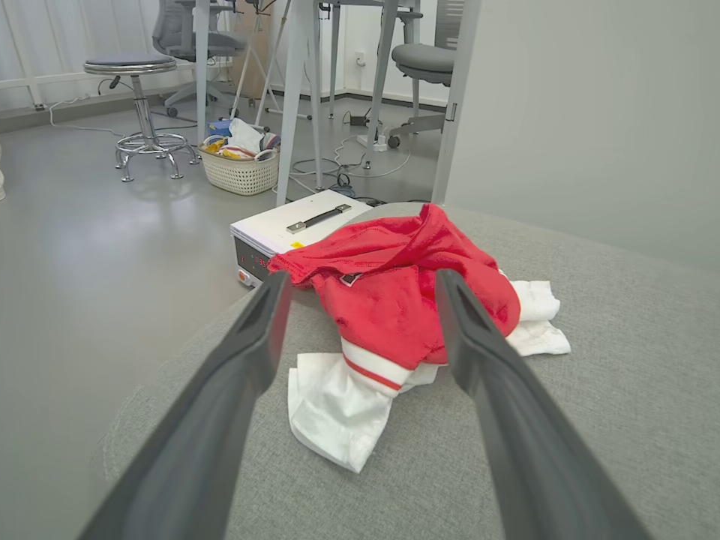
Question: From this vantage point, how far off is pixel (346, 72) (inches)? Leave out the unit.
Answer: 115

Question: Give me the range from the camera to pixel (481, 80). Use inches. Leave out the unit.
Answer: 26

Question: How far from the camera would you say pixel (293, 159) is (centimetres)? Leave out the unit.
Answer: 178

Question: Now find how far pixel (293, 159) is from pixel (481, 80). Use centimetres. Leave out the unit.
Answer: 126

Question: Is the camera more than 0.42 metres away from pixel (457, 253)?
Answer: No.

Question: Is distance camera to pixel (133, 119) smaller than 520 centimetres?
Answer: Yes.

